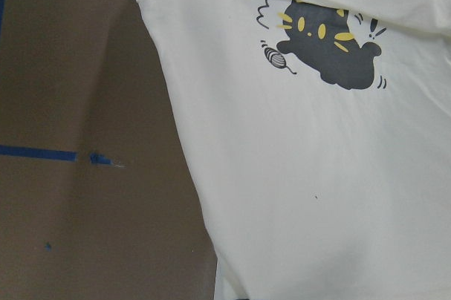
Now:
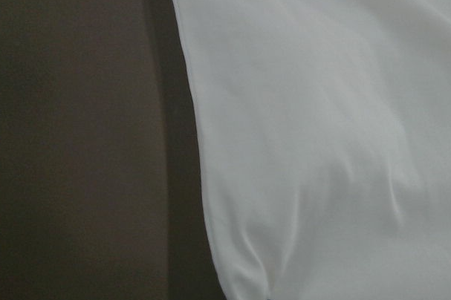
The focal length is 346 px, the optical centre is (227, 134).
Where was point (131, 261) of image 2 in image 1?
[102, 10]
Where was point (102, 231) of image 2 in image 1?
out of view
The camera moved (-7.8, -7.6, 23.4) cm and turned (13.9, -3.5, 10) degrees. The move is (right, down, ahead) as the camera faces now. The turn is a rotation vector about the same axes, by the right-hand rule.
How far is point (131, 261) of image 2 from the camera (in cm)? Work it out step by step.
In image 1: (102, 10)
Lens distortion: small
Without the rotation = (102, 10) rotated by (-13.9, 3.5, -10) degrees = (119, 120)
Parallax in y = 120 - 261 = -141 px
Pixels from centre = 120 - 134 = -14 px
Depth = (focal length * move down - pixels from centre * move ahead) / parallax = (346 * (-7.6) - (-14) * 23.4) / (-141) = (-2629.6 - (-327.6)) / (-141) = -2302 / (-141) = 16.3 cm
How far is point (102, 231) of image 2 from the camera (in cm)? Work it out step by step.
In image 1: out of view, so can't triangulate
Depth: about 16.0 cm
